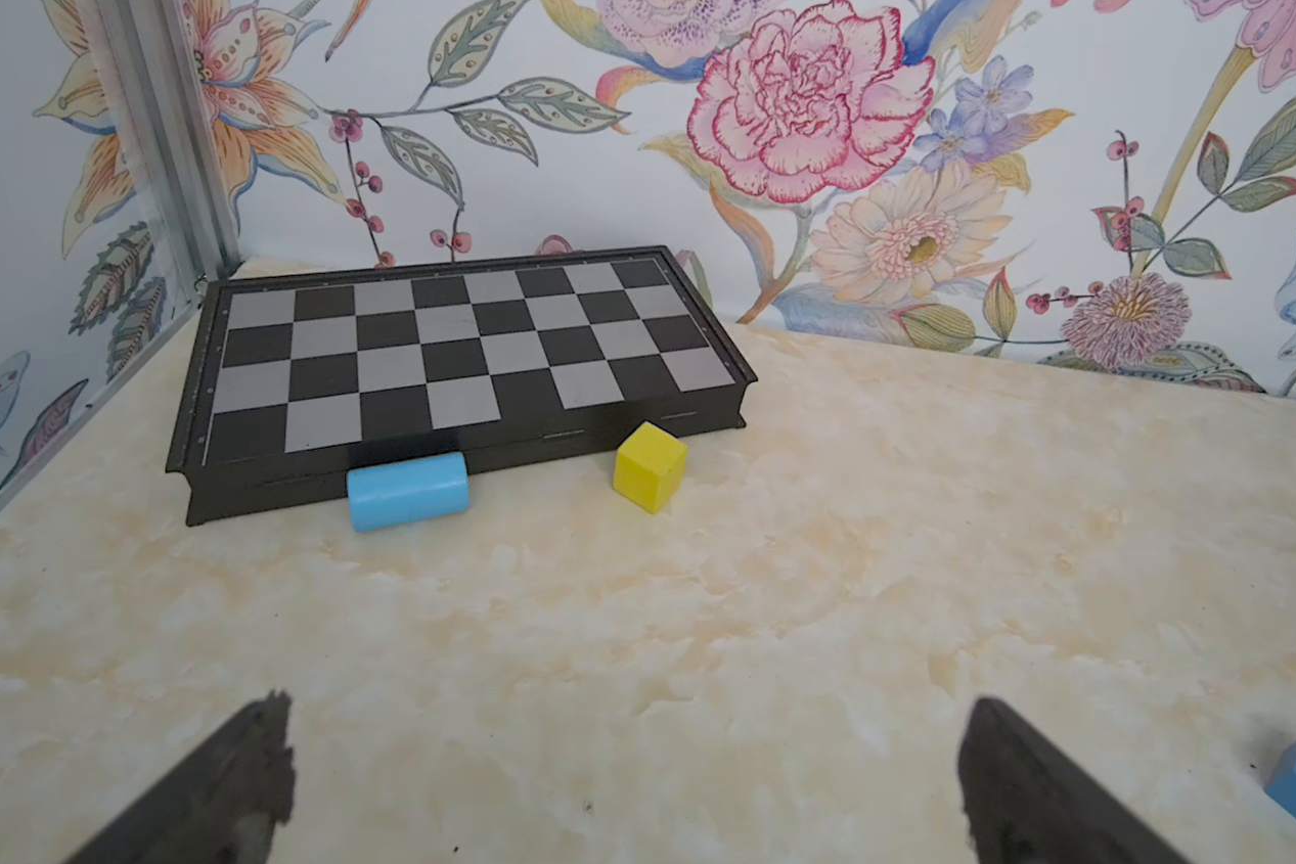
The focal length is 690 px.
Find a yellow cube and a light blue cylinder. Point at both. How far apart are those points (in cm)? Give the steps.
Yellow cube: at (650, 464), depth ≈ 36.6 cm
Light blue cylinder: at (408, 491), depth ≈ 34.2 cm
Offset in the image plane ≈ 12.1 cm
Depth offset = 36.6 − 34.2 = 2.4 cm
Distance = √(offset in the image plane² + depth offset²) = √(12.1² + 2.4²) = 12.3 cm
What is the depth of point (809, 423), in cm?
45.0
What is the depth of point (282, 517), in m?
0.351
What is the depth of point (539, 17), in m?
0.447
